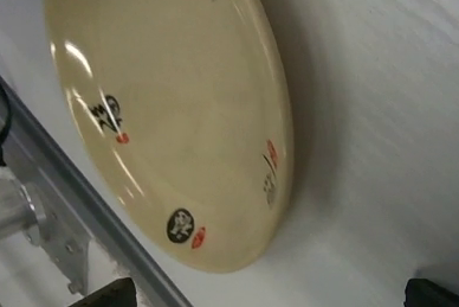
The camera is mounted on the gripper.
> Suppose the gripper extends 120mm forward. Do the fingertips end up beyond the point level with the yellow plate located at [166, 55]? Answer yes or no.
Yes
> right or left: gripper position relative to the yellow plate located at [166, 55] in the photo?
Right
